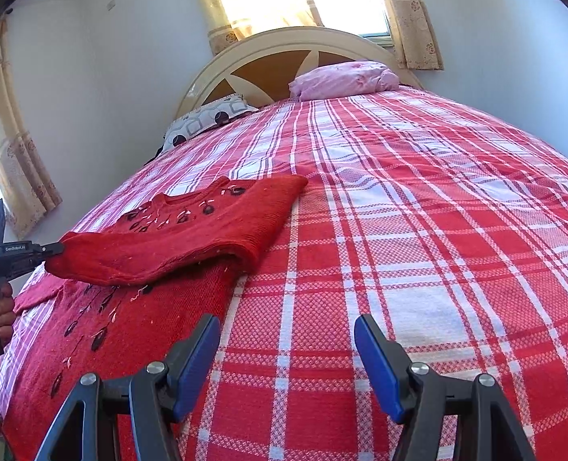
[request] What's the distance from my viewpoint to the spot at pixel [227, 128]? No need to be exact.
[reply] I'd estimate 109 cm.
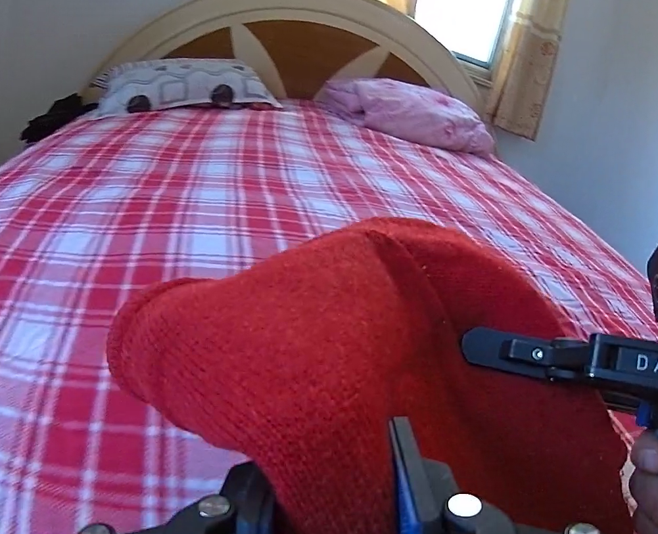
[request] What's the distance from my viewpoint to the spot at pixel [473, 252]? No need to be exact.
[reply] I'd estimate 18 cm.
